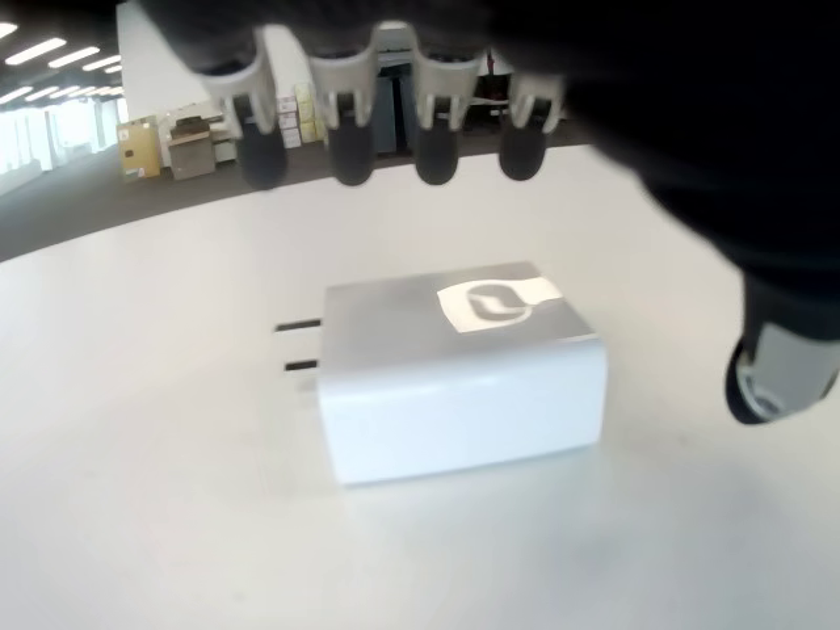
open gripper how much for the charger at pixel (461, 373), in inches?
That'd be about 2.5in.
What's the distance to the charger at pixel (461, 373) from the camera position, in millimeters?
Its depth is about 117mm.
